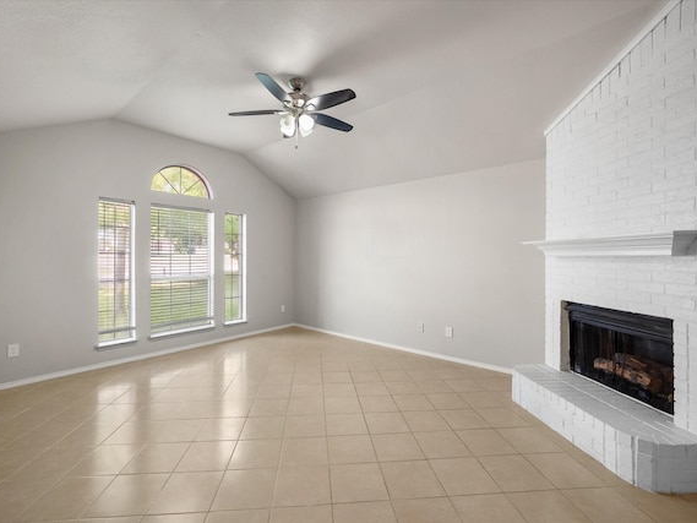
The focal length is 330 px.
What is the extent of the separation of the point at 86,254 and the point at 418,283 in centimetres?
435

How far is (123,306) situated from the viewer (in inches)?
169

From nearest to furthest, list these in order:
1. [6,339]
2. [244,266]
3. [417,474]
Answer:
[417,474] < [6,339] < [244,266]

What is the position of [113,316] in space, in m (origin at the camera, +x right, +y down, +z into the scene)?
(-3.07, 0.72, 4.19)

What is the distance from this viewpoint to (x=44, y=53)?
2166mm

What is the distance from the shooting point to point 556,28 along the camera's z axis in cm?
240

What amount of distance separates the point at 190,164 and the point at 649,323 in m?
5.52

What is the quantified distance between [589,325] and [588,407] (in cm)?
82

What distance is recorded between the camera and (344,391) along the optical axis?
3463 millimetres

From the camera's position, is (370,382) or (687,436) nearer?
(687,436)

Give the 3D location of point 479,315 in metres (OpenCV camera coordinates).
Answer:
(1.68, 0.69, 4.31)

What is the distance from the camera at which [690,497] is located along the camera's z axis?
195cm

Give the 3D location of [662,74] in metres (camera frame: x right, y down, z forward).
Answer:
(2.01, -1.21, 2.20)

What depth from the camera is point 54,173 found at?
11.9ft

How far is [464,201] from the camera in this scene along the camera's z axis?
4.43 metres

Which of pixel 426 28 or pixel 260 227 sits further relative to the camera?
pixel 260 227

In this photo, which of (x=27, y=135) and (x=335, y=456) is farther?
(x=27, y=135)

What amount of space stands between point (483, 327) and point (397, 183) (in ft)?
7.99

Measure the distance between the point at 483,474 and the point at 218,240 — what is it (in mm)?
4697

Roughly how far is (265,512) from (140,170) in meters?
4.37

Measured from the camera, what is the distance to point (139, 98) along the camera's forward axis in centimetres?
357

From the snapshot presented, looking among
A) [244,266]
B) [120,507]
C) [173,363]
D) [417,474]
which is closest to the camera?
[120,507]

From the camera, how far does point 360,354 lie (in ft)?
15.8
